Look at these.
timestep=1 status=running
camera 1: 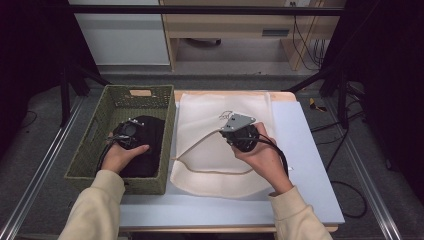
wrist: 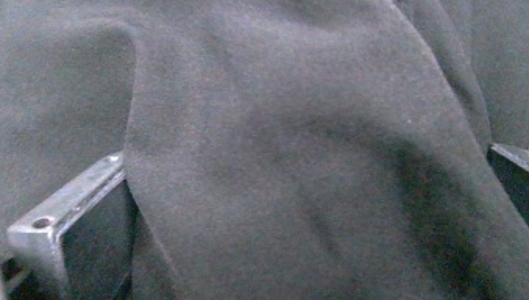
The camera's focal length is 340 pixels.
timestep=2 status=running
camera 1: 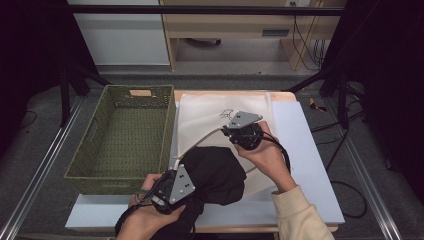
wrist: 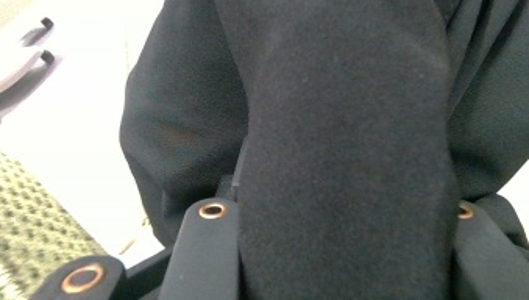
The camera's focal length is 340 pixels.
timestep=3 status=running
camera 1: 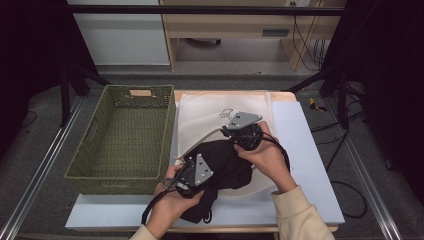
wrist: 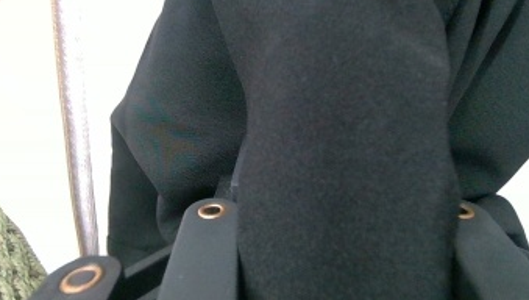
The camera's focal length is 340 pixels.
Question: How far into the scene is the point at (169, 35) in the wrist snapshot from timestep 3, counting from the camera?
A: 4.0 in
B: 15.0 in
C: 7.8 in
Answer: A

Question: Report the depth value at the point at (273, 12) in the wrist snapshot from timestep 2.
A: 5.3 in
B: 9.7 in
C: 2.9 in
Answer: C

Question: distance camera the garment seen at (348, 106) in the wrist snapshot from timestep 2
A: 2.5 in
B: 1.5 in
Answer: A

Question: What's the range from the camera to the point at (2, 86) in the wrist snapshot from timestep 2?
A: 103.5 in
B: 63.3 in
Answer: B

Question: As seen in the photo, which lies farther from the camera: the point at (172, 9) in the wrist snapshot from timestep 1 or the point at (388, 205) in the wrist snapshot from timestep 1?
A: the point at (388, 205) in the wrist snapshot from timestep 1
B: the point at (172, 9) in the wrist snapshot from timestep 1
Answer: B

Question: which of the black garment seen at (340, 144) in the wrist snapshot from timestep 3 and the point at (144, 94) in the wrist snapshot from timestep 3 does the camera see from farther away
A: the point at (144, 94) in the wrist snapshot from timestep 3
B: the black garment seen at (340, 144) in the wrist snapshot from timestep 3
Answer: A

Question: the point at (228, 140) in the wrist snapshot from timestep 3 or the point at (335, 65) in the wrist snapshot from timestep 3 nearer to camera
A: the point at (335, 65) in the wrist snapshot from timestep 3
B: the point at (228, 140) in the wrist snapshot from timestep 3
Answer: A

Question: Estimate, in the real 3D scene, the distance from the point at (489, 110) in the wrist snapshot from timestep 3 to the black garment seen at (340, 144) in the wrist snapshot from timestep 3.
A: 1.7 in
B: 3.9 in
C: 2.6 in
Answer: C

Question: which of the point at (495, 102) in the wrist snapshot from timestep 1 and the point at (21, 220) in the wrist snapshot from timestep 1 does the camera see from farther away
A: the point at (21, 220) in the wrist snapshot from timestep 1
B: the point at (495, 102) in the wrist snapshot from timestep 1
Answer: B

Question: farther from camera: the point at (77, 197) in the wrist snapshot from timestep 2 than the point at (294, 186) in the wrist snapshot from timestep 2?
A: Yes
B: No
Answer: A

